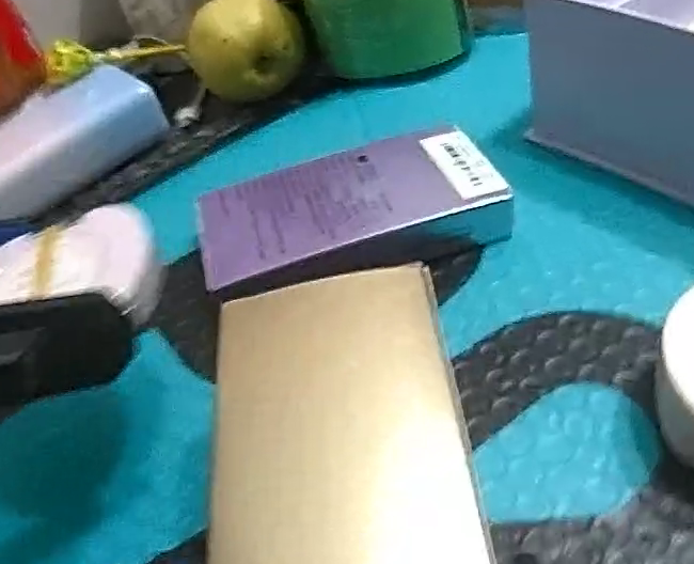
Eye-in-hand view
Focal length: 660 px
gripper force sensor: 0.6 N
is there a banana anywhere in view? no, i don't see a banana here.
is the spot at pixel <63, 380> nearer to camera compared to the spot at pixel <452, 85>
True or false? True
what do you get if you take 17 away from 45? 45 minus 17 is 28.
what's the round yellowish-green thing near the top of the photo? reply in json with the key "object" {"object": "pear or apple"}
In this picture, how far from the camera is the gold box at <359, 516>? Use a full sentence. In this image, the depth of the gold box at <359, 516> is roughly 9.5 cm.
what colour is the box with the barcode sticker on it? purple
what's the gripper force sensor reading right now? the gripper force sensor reads 0.6 N.
Range to the spot at pixel <336, 102>? Use a full sentence. The distance from the camera to the spot at pixel <336, 102> comes out to 28.5 cm.
